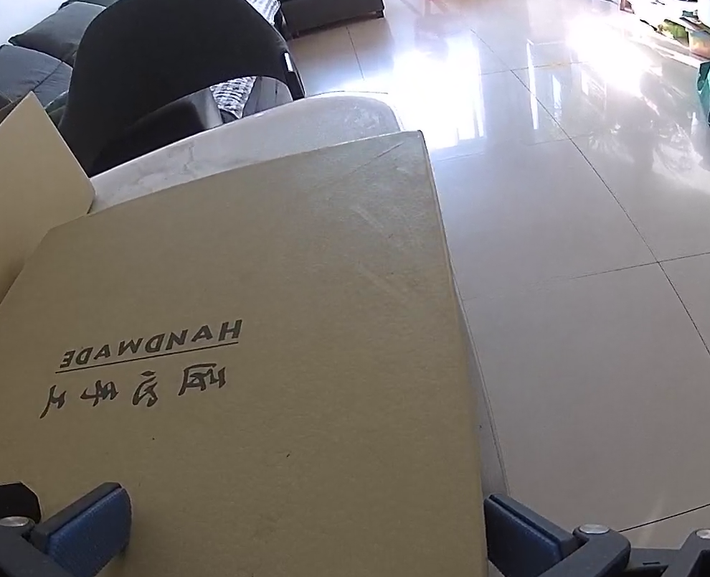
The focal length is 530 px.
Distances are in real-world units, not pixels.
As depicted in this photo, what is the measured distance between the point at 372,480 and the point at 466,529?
0.087 ft

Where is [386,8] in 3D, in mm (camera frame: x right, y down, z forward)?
(226, -1709, 2962)

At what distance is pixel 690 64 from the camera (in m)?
1.888

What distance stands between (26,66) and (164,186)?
4.991 feet

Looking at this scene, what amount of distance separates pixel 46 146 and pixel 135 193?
8.6 centimetres

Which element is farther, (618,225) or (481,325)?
(618,225)

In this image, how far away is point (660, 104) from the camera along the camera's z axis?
1695mm

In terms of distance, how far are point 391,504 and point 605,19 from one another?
2991 millimetres

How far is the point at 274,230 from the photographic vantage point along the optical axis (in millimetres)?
209

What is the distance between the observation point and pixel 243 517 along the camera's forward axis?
0.403 ft

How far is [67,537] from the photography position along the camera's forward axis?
0.087 meters

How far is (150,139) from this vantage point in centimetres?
111.0

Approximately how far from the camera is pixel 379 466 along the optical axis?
0.416ft

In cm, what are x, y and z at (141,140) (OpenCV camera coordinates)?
(-46.1, -34.2, 109.9)

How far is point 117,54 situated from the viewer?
0.923m

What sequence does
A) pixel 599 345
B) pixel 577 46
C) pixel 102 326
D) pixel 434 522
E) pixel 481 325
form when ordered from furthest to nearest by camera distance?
pixel 577 46 > pixel 481 325 > pixel 599 345 > pixel 102 326 > pixel 434 522

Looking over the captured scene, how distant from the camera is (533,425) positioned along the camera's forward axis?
3.146 ft

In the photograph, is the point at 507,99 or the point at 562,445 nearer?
the point at 562,445

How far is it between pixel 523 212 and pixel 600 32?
5.097ft

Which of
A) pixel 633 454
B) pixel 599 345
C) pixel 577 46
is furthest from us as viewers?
pixel 577 46

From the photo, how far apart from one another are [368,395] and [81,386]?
0.341ft

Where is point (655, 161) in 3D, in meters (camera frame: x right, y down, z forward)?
(0.934, -0.425, 1.461)
